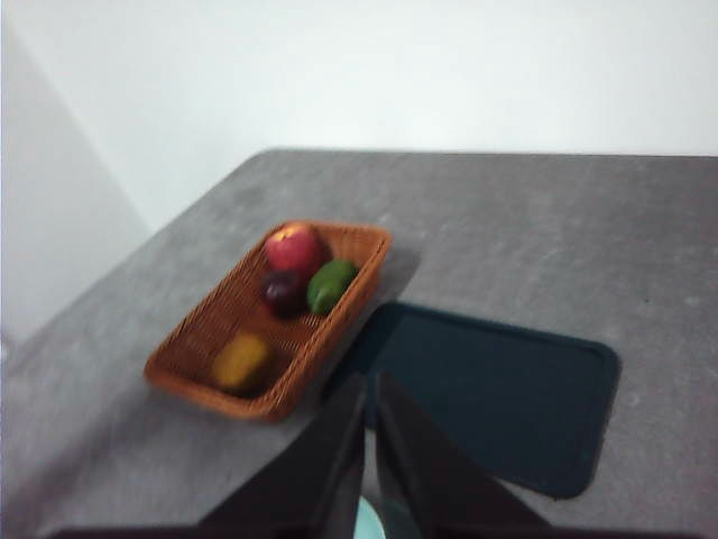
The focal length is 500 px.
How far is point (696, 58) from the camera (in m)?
0.61
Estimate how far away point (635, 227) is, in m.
0.61
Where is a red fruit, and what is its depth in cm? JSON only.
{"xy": [293, 247], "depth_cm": 63.8}
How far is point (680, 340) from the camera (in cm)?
48.0
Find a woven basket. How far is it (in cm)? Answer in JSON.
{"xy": [344, 305], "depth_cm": 55.0}
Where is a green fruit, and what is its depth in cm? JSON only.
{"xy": [330, 284], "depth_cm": 58.6}
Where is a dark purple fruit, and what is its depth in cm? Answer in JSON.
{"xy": [284, 293], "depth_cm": 60.0}
